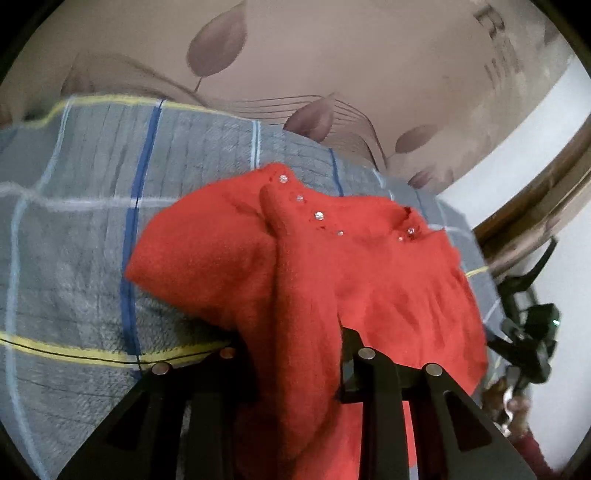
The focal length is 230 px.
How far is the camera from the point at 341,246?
202 mm

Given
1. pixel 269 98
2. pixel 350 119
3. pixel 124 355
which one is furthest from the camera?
pixel 350 119

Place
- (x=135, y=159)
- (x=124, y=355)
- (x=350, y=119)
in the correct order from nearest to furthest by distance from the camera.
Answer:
(x=124, y=355) → (x=135, y=159) → (x=350, y=119)

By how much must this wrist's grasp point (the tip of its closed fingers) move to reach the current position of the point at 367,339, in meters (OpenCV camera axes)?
(0.053, 0.031, 0.019)

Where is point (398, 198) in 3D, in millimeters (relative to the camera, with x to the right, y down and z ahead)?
(167, -81, 336)

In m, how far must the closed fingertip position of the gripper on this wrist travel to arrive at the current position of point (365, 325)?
0.06

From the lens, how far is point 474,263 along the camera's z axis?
17.86 inches

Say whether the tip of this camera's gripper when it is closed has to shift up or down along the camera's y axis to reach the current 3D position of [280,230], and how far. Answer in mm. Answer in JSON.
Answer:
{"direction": "up", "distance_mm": 45}

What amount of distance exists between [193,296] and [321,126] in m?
0.25

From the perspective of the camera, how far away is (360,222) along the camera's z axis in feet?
0.79

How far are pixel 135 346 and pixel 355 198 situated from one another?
255 mm

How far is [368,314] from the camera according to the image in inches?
6.50

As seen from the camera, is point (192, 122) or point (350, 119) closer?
point (192, 122)

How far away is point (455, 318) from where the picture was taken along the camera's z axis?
0.23 m

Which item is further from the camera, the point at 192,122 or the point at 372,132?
the point at 372,132

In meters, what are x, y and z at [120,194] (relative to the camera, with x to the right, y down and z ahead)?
(-0.135, -0.042, 0.133)

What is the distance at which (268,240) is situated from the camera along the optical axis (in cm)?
11.6

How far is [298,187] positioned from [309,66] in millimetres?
135

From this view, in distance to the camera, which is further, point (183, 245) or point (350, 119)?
point (350, 119)

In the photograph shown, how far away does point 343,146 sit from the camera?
29.0 centimetres

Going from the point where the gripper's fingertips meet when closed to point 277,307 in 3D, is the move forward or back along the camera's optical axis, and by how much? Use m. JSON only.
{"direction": "back", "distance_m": 0.036}

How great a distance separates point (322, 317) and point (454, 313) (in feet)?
0.82

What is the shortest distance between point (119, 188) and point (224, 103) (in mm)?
151

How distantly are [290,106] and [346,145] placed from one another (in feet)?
0.33

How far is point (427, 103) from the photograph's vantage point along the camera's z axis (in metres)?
0.21

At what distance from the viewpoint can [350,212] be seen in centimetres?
24.1

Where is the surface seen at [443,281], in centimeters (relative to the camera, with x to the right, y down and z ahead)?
(19.1, 4.2, 24.7)
